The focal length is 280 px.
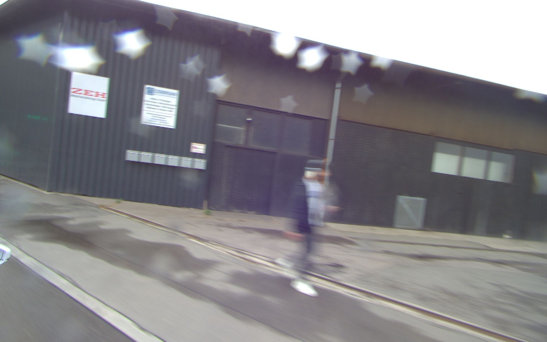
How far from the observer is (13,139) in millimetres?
10018

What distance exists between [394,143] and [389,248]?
459cm

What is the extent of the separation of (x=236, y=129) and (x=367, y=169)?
520 centimetres

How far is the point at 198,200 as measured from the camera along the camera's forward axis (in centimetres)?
952

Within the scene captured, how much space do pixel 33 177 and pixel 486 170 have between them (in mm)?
17281

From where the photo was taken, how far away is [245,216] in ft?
31.8

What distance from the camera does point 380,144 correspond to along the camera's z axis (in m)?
10.9

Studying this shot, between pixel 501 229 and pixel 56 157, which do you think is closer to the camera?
pixel 56 157

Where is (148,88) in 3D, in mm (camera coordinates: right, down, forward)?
(-4047, -2761, 8987)

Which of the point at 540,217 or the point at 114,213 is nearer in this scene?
the point at 114,213

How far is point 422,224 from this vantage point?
457 inches

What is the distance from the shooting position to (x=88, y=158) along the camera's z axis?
28.7 feet

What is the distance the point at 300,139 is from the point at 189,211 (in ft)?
15.1

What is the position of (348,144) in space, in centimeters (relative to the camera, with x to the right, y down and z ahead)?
(277, -124, 1064)

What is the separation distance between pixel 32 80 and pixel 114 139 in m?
3.73

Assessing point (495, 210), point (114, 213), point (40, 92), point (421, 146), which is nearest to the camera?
point (114, 213)

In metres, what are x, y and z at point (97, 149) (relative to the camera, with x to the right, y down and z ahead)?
(-5.56, -0.88, 8.79)

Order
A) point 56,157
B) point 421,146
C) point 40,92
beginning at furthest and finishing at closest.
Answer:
1. point 421,146
2. point 40,92
3. point 56,157

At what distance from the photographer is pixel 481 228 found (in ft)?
40.3

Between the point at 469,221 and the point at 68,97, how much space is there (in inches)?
613

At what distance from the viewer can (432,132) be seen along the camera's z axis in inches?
451

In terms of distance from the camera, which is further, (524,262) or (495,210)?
(495,210)

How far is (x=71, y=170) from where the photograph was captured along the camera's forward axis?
8639mm
